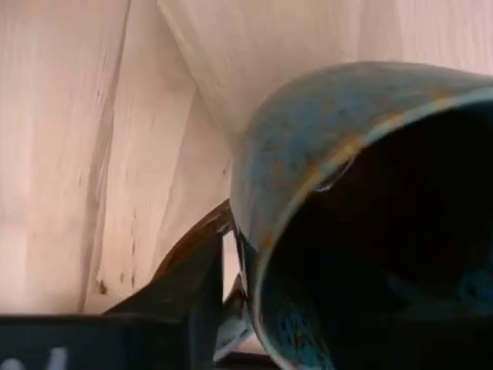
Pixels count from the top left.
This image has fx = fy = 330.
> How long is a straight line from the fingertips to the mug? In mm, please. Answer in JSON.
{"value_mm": 80}
